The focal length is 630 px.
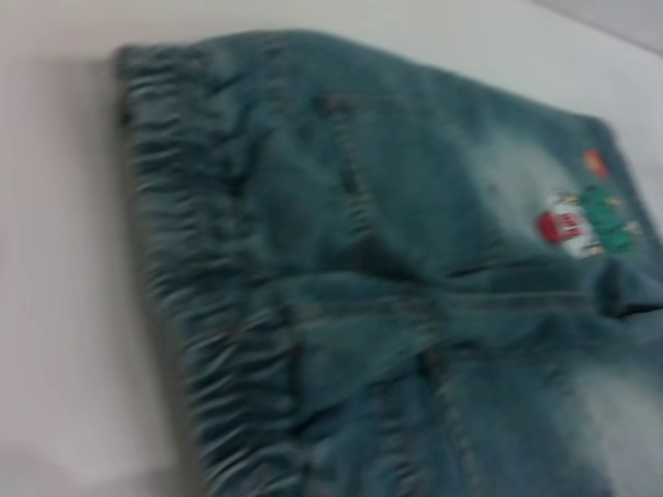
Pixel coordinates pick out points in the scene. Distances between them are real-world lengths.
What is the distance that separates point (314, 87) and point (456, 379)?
0.20 meters

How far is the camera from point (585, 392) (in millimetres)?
407

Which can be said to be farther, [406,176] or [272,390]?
[406,176]

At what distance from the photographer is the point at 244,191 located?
1.097ft

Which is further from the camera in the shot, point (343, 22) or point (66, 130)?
point (343, 22)

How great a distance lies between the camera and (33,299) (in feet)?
0.91

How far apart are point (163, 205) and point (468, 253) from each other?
0.667 ft

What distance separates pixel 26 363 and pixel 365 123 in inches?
9.51

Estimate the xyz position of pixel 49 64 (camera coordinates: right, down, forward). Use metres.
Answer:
(-0.145, -0.098, 0.335)

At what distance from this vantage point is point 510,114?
51.9 cm

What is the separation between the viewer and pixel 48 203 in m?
0.30

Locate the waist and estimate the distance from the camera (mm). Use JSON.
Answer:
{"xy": [198, 300], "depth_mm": 290}

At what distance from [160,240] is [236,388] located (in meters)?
0.08

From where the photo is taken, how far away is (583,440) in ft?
1.27

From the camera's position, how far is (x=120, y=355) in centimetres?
28.9

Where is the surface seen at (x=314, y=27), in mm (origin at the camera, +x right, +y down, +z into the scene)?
(-7, -165, 465)

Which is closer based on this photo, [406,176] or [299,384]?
[299,384]

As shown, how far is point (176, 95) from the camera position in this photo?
0.34 meters
